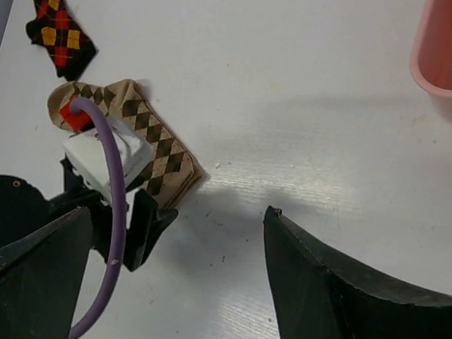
### In which lateral direction, left or right, does the pink tray at pixel <450, 56> sit relative to the gripper?
a: right
b: left
a: right

### How far off are the gripper fingertips from the tan argyle sock at pixel <169, 177>?
a: 306 mm
b: 213 mm
a: 306 mm

### Tell me the distance from the viewpoint to the pink tray at pixel <450, 56>.
a: 494 mm
b: 313 mm
c: 780 mm
b: 313 mm

